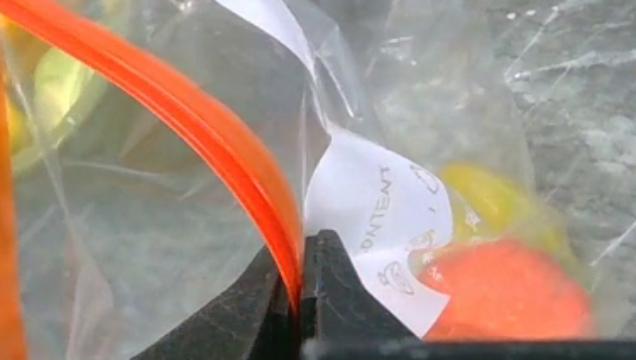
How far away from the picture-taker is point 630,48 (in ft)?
1.256

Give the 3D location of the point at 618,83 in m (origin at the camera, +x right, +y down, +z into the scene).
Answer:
(0.159, -0.051, 0.382)

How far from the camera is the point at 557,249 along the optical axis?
0.374 m

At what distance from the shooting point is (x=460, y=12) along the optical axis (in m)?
0.419

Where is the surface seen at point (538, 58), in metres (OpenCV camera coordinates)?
(0.122, -0.067, 0.400)

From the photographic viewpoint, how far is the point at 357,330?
9.0 centimetres

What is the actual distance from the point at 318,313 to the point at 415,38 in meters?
0.340

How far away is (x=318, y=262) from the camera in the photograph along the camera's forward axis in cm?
11.8

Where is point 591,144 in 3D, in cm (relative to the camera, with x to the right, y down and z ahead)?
(14.4, -1.9, 38.2)

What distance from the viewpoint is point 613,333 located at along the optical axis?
1.185 feet

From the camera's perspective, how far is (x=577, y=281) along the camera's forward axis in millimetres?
370

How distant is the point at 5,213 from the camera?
0.166 metres

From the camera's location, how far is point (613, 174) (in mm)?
375
